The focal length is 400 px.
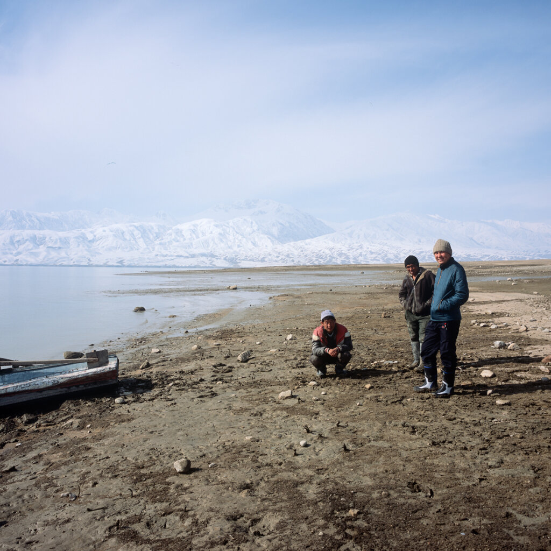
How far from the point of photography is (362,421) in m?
5.22

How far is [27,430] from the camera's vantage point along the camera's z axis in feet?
19.2

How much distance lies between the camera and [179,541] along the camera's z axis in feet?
10.3

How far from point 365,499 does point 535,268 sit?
71.1 metres

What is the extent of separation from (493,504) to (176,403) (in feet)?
15.3

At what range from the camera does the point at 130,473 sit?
4250 millimetres

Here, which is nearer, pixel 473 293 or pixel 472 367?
pixel 472 367

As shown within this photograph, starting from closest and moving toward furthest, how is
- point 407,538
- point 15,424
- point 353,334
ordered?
point 407,538 → point 15,424 → point 353,334

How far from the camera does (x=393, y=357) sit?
343 inches

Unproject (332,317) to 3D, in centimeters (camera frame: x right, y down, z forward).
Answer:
(102, 75, 707)

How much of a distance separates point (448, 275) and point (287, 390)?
10.2 ft

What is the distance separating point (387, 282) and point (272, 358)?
3038 cm

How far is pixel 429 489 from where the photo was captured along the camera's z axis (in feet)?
11.6

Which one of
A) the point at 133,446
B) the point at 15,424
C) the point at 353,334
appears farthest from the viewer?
the point at 353,334

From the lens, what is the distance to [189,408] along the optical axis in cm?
620

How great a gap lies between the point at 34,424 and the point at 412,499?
5.50m

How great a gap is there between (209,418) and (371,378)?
10.0 feet

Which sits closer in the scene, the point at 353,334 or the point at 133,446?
the point at 133,446

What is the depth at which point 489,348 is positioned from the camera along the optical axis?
885 cm

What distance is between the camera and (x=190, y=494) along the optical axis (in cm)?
375

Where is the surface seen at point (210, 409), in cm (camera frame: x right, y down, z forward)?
(-99, 205, 608)

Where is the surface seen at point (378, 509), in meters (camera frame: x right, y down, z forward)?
(0.85, 1.95, 3.31)

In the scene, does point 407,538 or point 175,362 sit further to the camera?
point 175,362
